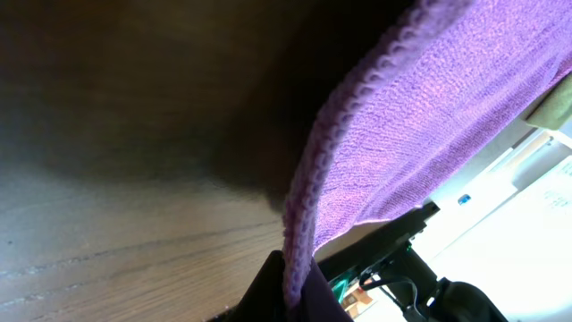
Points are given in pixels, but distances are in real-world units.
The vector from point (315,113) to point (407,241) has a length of 15.2 inches.
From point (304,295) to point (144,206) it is 1.7 inches.
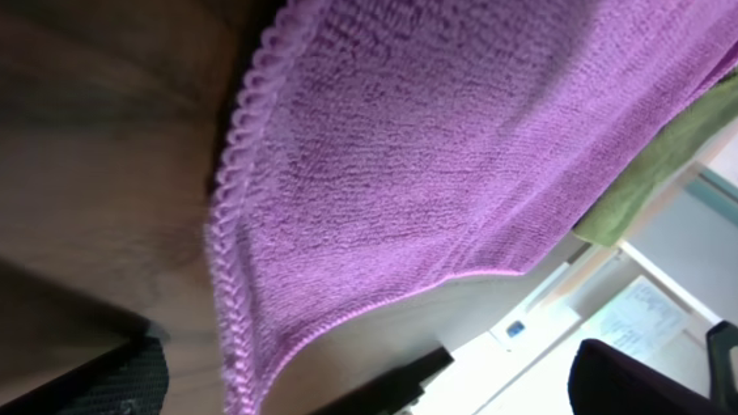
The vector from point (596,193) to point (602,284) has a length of 139.4 inches.
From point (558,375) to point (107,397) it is 146.9 inches.
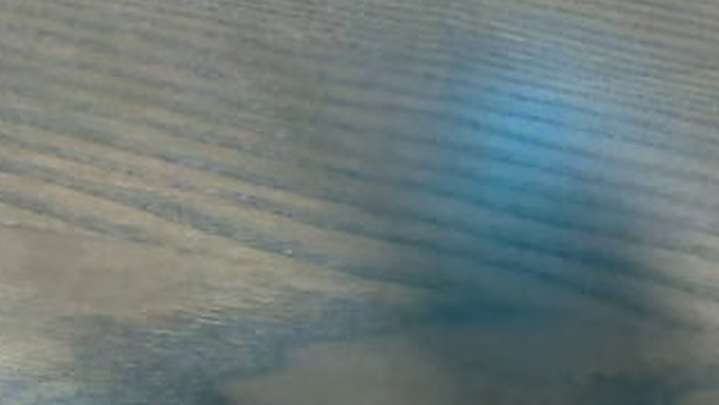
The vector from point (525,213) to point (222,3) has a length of 3.9 inches.
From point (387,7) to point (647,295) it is 4.0 inches.
